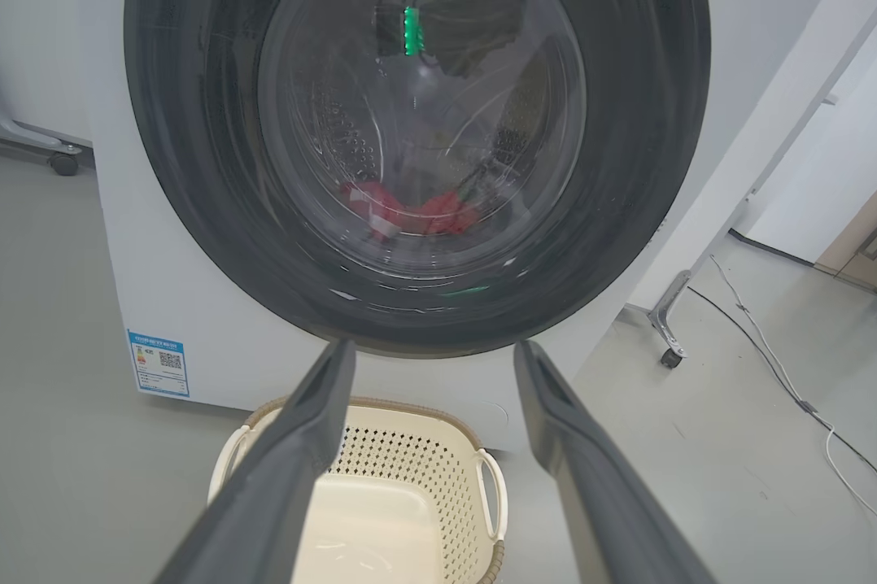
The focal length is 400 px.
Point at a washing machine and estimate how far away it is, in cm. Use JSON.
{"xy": [393, 165], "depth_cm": 42.8}
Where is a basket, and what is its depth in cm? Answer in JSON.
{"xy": [399, 527], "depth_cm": 48.9}
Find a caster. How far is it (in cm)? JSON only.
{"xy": [671, 359], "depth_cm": 106.7}
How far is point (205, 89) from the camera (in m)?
0.31
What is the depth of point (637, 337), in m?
1.15
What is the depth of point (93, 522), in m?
0.40
